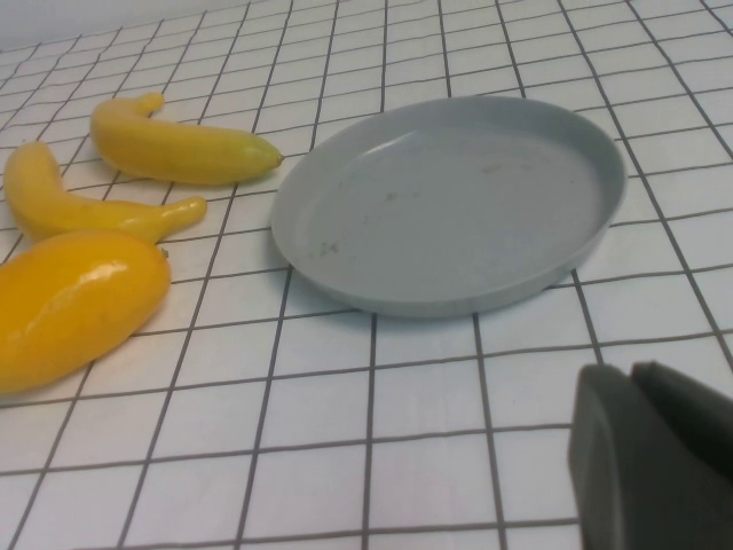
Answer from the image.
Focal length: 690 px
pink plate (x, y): no pink plate in this image
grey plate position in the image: (447, 206)
